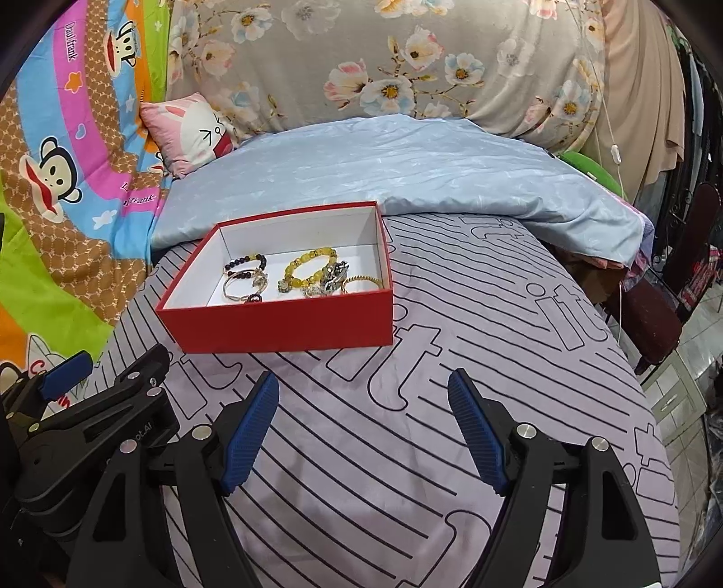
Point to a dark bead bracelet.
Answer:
(244, 263)

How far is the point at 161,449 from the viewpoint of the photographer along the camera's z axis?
66 millimetres

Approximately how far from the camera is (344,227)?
1.218 ft

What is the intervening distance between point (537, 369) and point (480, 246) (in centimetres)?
20.6

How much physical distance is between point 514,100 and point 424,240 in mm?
1020

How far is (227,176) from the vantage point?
0.630 meters

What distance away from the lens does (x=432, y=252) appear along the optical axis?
36.4 centimetres

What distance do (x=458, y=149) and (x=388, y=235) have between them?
52.8cm

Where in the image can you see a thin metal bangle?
(237, 287)

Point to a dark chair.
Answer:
(668, 308)

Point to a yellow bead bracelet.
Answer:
[309,269]

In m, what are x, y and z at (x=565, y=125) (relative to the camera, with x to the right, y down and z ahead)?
(0.853, -0.753, 0.766)

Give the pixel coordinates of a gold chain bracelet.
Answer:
(361,284)

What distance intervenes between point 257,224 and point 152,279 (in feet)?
0.750

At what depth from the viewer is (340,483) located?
6.75 inches

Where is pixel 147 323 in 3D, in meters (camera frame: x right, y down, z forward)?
(-0.294, 0.026, 0.300)

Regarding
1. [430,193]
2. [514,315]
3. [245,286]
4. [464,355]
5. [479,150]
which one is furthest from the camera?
[479,150]

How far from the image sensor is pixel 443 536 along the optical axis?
135mm

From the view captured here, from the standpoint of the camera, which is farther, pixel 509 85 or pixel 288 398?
pixel 509 85

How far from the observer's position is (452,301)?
294 millimetres

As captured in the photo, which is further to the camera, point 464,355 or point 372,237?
point 372,237

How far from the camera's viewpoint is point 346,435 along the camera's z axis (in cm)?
20.0
